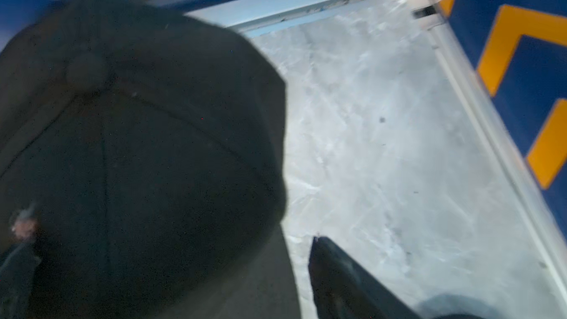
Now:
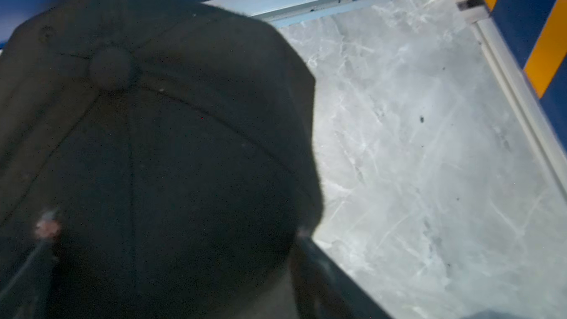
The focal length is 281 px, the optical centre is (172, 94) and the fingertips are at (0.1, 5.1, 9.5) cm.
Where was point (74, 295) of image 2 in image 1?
[54, 287]
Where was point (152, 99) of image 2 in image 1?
[125, 103]
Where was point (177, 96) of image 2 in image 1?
[149, 100]
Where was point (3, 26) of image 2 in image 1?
out of view
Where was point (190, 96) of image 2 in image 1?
[161, 100]
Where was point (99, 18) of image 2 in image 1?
[79, 26]
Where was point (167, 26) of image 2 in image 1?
[142, 34]
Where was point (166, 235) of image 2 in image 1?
[135, 230]
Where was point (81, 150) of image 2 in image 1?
[56, 151]
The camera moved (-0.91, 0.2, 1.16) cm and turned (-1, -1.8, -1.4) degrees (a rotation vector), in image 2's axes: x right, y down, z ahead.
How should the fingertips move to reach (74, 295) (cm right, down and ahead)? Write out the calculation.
Match in image 1: (54, 287)
Lens distortion: small, but non-square pixels can throw off triangulation
Depth ≈ 8.0 cm
Right of the camera ≈ -2.8 cm
Down from the camera ≈ 5.3 cm
Offset = (right, down, depth) - fingertips = (-2.8, 5.3, 8.0) - (0.1, 5.1, 9.5) = (-2.9, 0.2, -1.5) cm
Between the fingers? maybe
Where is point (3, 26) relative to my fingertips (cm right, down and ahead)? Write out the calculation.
Match in image 1: out of view, so can't triangulate
Depth ≈ 20.6 cm
Right of the camera ≈ -12.4 cm
Down from the camera ≈ -4.6 cm
Offset = (right, down, depth) - fingertips = (-12.4, -4.6, 20.6) - (0.1, 5.1, 9.5) = (-12.5, -9.7, 11.1) cm
Between the fingers? no
